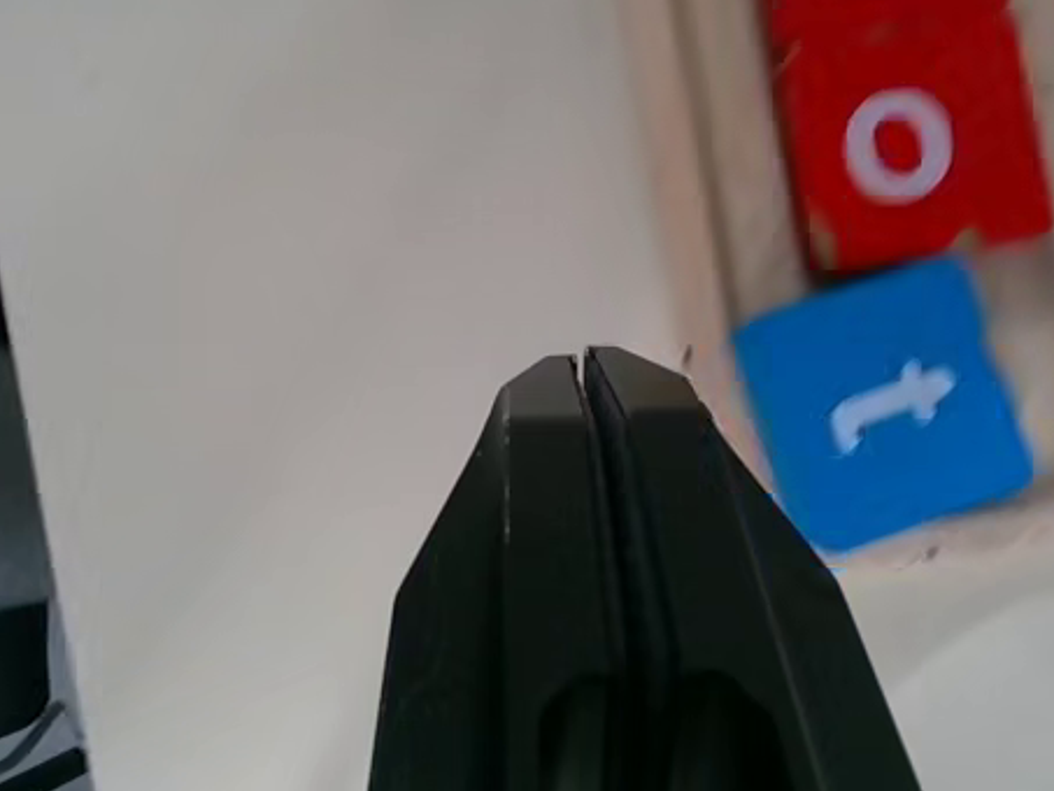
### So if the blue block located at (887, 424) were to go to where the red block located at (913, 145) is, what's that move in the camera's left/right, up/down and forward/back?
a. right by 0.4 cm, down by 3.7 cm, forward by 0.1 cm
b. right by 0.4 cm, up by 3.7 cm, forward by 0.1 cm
b

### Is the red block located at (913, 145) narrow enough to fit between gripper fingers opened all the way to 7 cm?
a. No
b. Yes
b

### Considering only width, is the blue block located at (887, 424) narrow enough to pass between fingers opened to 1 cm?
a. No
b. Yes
a

